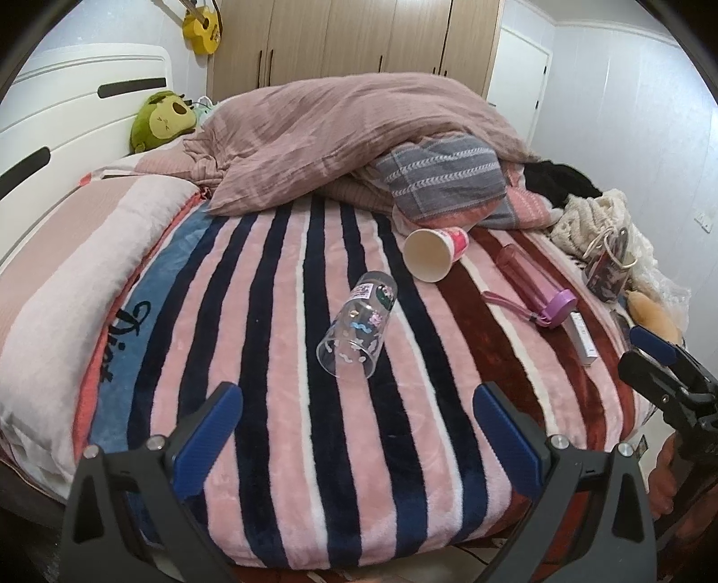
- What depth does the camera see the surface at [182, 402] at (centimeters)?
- approximately 22.8 centimeters
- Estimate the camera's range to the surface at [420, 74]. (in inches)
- approximately 21.7 inches
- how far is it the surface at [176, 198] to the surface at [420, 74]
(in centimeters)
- approximately 70.2 centimeters
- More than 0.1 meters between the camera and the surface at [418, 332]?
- yes
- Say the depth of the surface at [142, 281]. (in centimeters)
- approximately 33.3 centimeters
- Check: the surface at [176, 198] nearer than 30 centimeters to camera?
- no
